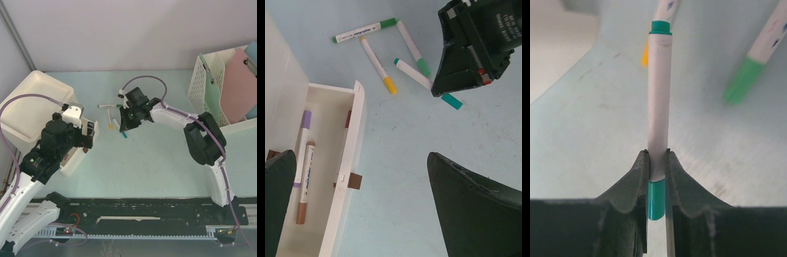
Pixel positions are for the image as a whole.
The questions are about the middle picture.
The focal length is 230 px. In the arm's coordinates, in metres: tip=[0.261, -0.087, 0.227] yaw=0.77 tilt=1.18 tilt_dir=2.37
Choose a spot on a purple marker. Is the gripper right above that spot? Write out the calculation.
Purple marker: at (305, 139)
Spot straight below the gripper: (372, 182)
Gap right in the picture: about -0.105 m
Gap up in the picture: about 0.066 m
Picture right, in the arm's axes = (cos(yaw), sin(yaw)) = (cos(0.77), sin(0.77)) = (0.718, 0.696)
Picture up, in the arm's axes = (-sin(yaw), cos(yaw)) = (-0.696, 0.718)
Move = gap right * picture right + gap up * picture up = -0.105 * (0.718, 0.696) + 0.066 * (-0.696, 0.718) = (-0.121, -0.026) m
Target = tip + move = (0.261, -0.087) + (-0.121, -0.026) = (0.140, -0.113) m
Distance to move = sqrt((-0.121)^2 + (-0.026)^2) = 0.124 m
Lined up (within 0.02 m)? 0.124 >= 0.02, so no
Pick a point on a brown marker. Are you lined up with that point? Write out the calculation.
Brown marker: at (305, 182)
Spot straight below the gripper: (372, 182)
Gap right in the picture: about -0.100 m
Gap up in the picture: about -0.002 m
Picture right, in the arm's axes = (cos(yaw), sin(yaw)) = (cos(0.77), sin(0.77)) = (0.718, 0.696)
Picture up, in the arm's axes = (-sin(yaw), cos(yaw)) = (-0.696, 0.718)
Move = gap right * picture right + gap up * picture up = -0.100 * (0.718, 0.696) + (-0.002) * (-0.696, 0.718) = (-0.070, -0.071) m
Target = tip + move = (0.261, -0.087) + (-0.070, -0.071) = (0.191, -0.158) m
Distance to move = sqrt((-0.070)^2 + (-0.071)^2) = 0.100 m
Lined up (within 0.02 m)? 0.100 >= 0.02, so no
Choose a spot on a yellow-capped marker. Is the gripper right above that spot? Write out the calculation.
Yellow-capped marker: at (378, 66)
Spot straight below the gripper: (372, 182)
Gap right in the picture: about 0.014 m
Gap up in the picture: about 0.197 m
Picture right, in the arm's axes = (cos(yaw), sin(yaw)) = (cos(0.77), sin(0.77)) = (0.718, 0.696)
Picture up, in the arm's axes = (-sin(yaw), cos(yaw)) = (-0.696, 0.718)
Move = gap right * picture right + gap up * picture up = 0.014 * (0.718, 0.696) + 0.197 * (-0.696, 0.718) = (-0.127, 0.151) m
Target = tip + move = (0.261, -0.087) + (-0.127, 0.151) = (0.134, 0.064) m
Distance to move = sqrt((-0.127)^2 + 0.151^2) = 0.197 m
Lined up (within 0.02 m)? 0.197 >= 0.02, so no
